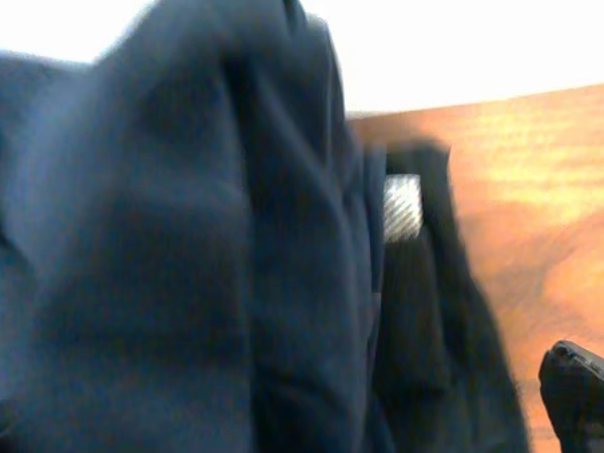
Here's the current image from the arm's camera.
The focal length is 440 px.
Would the hand remain short of the fabric at (444, 384) following a 2 cm forward move along its axis?
a: Yes
b: No
Answer: a
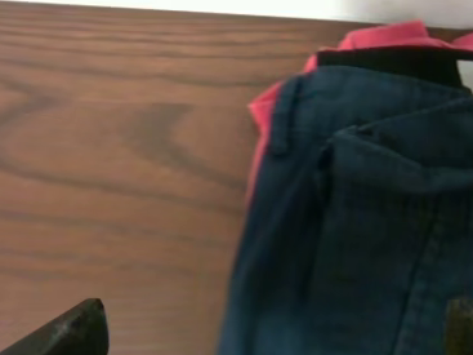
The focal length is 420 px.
Would the hand remain short of the fabric at (402, 32) following a 30 cm forward move along its axis?
a: Yes
b: No
Answer: b
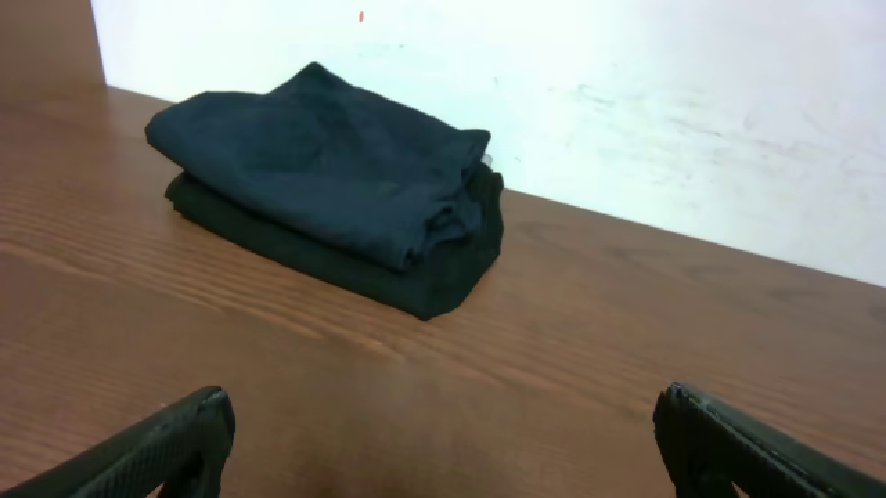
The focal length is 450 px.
Would the hand remain short of the cloth at (324, 157) following a 70 cm forward move along its axis?
a: No
b: Yes
Answer: a
